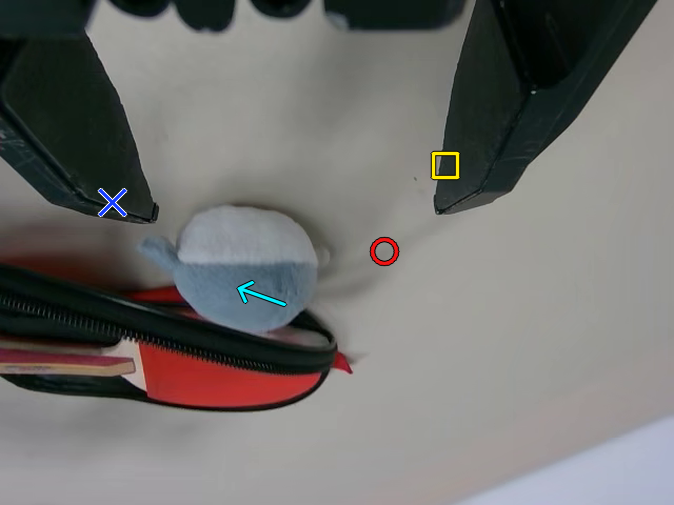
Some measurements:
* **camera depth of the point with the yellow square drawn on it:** 9.6 centimeters
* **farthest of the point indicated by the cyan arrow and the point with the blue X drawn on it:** the point indicated by the cyan arrow
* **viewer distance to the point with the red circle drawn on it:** 24.6 centimeters
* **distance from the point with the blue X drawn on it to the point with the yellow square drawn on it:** 7.3 centimeters
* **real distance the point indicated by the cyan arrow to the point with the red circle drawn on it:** 9.4 centimeters
